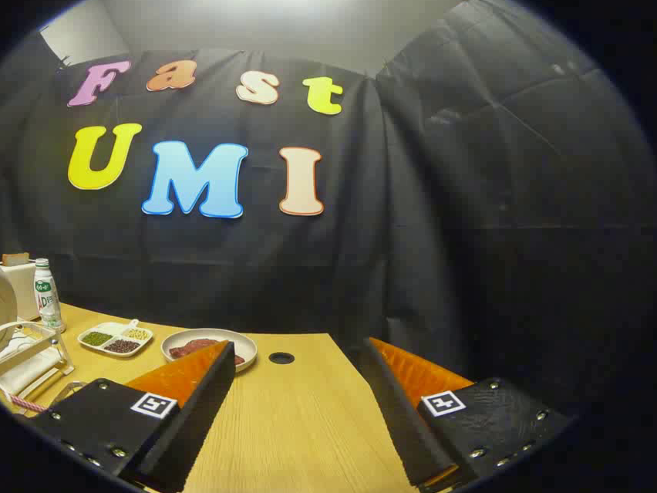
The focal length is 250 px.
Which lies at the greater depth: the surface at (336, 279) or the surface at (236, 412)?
the surface at (336, 279)
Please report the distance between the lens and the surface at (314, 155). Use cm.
roughly 92.7 centimetres
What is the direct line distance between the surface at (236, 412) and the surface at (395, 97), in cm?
roughly 132.4 centimetres
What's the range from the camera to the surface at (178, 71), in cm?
roughly 69.2 centimetres
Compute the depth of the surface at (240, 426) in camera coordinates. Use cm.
roughly 24.7 centimetres
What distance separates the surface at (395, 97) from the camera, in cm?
roughly 93.3 centimetres
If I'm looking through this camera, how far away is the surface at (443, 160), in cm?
roughly 75.9 centimetres
